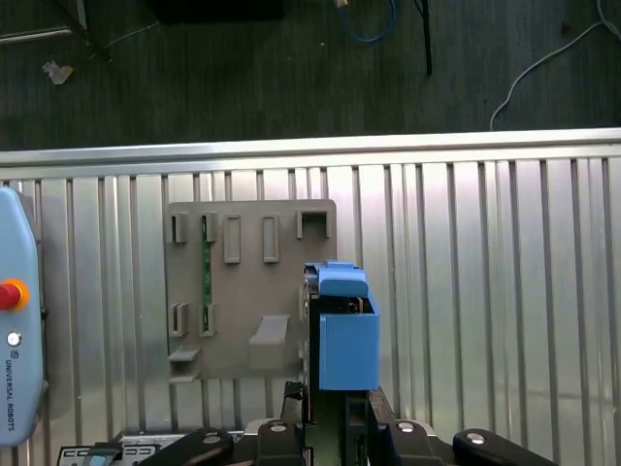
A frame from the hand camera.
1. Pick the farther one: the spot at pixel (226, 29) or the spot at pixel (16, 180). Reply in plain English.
The more distant is the spot at pixel (226, 29).
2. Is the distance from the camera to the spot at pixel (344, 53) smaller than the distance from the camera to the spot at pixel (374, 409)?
No
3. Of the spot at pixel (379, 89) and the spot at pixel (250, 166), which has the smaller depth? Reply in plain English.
Looks like the spot at pixel (250, 166).
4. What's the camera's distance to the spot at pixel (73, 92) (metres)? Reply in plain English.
Somewhere near 1.3 m.
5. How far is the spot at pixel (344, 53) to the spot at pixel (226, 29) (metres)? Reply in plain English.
I'd say 0.4 m.
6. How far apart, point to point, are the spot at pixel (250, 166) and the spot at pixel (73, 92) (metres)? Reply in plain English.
My estimate is 1.2 m.
